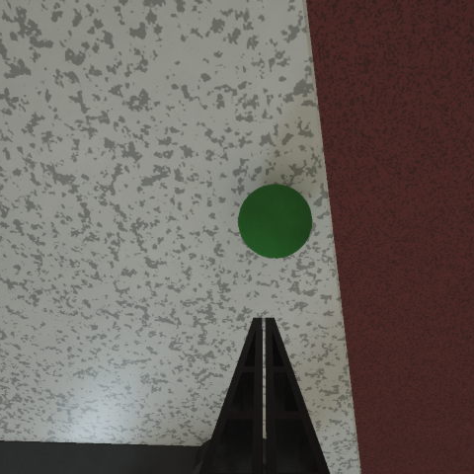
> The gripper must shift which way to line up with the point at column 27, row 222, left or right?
Hmm, left.
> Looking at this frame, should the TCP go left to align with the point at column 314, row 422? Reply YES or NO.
NO
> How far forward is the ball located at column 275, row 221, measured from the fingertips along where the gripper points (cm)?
7.5 cm forward.
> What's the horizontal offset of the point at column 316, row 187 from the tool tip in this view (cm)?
Around 3.2 cm to the right.
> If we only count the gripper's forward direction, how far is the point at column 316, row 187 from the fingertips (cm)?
Still 11.5 cm.
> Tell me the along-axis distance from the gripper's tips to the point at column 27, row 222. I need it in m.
Roughly 0.121 m.
